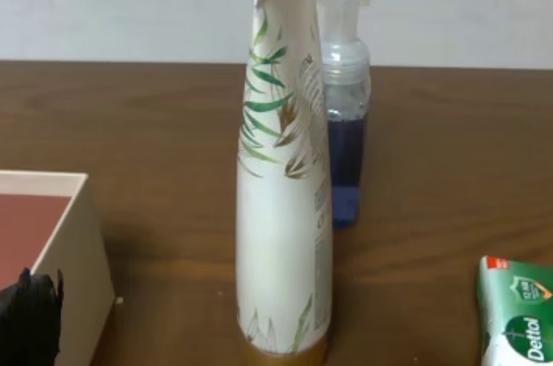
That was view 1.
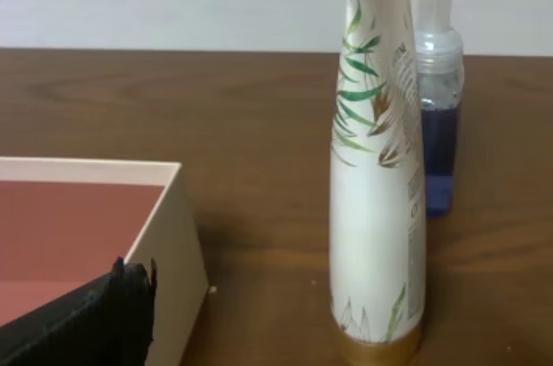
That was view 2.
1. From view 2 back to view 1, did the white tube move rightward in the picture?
no
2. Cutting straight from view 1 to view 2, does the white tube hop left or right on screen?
right
